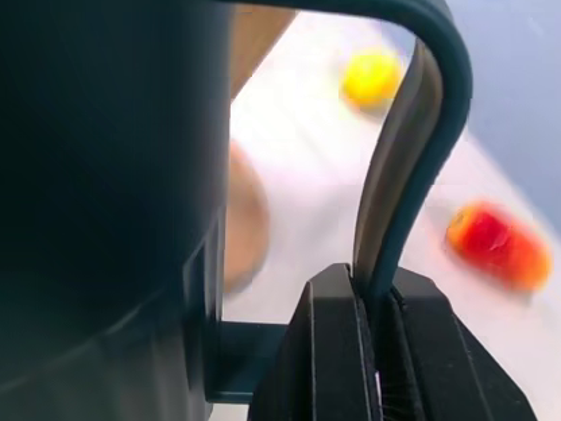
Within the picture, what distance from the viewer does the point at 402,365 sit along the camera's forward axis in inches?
2.59

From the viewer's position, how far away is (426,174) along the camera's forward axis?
0.069 metres

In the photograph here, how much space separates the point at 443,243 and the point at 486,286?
50mm

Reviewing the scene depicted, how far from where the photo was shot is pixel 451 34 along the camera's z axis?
0.062 meters

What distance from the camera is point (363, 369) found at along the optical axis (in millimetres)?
64

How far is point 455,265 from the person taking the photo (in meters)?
0.419

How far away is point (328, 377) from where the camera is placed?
62mm

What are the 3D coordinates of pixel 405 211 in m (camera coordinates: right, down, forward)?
(0.017, 0.000, 0.072)

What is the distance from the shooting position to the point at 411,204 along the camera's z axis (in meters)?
0.072

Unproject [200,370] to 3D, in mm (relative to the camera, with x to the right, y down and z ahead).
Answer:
(-14, 28, 91)

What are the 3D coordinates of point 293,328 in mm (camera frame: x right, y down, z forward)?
(2, 17, 73)

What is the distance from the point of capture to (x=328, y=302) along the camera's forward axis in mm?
74

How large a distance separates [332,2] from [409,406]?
0.156 feet

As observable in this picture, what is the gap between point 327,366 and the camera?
6.3 cm
